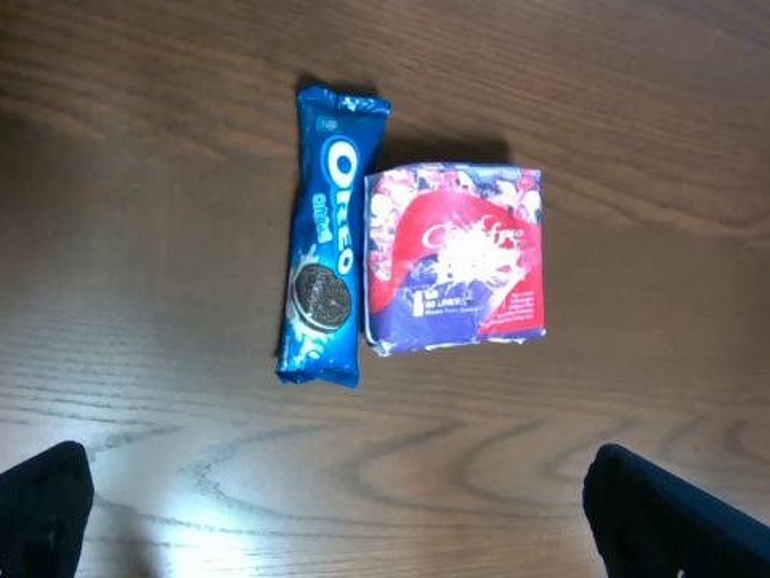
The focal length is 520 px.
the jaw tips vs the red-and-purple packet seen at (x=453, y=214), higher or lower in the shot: lower
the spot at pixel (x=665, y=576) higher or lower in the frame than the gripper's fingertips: lower
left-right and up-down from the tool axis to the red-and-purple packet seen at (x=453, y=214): right: 3.0 inches, then down: 1.3 inches
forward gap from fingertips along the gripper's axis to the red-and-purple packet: 10.0 inches
